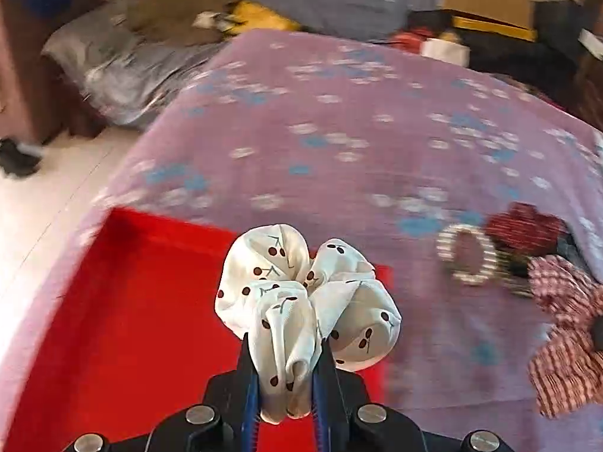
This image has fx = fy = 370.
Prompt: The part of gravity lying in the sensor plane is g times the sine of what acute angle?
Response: 40°

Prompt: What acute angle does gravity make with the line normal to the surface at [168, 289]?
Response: 1°

